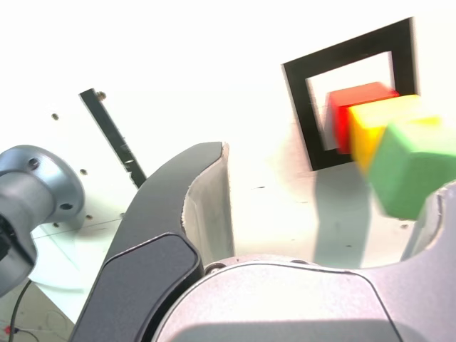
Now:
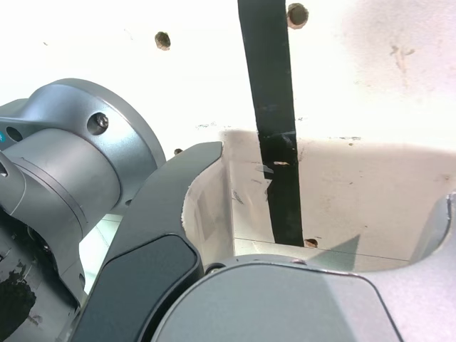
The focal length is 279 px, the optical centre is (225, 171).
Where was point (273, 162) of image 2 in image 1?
[128, 162]
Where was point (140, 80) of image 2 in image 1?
[51, 137]
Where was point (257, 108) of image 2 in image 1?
[107, 136]
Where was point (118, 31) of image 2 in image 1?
[34, 117]
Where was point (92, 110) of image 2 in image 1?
[29, 158]
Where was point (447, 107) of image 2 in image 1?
[175, 115]
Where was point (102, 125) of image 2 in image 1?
[35, 165]
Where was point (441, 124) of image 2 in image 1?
[178, 123]
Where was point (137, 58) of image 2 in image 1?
[47, 127]
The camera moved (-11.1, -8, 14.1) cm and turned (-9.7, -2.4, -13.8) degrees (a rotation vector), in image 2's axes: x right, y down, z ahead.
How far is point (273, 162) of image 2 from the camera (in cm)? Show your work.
In image 1: (128, 162)
Lens distortion: small
Without the rotation = (128, 162) rotated by (9.7, 2.4, 13.8) degrees = (149, 93)
Shift in x = 149 - 273 = -124 px
Pixels from centre = 149 - 225 = -76 px
Depth = (focal length * move right - pixels from centre * move ahead) / shift = (279 * (-11.1) - (-76) * 14.1) / (-124) = (-3096.9 - (-1071.6)) / (-124) = -2025.3 / (-124) = 16.3 cm
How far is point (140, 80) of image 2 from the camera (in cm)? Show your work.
In image 1: (51, 137)
Lens distortion: small
Without the rotation = (51, 137) rotated by (9.7, 2.4, 13.8) degrees = (78, 49)
Shift in x = 78 - 140 = -62 px
Pixels from centre = 78 - 225 = -147 px
Depth = (focal length * move right - pixels from centre * move ahead) / shift = (279 * (-11.1) - (-147) * 14.1) / (-62) = (-3096.9 - (-2072.7)) / (-62) = -1024.2 / (-62) = 16.5 cm
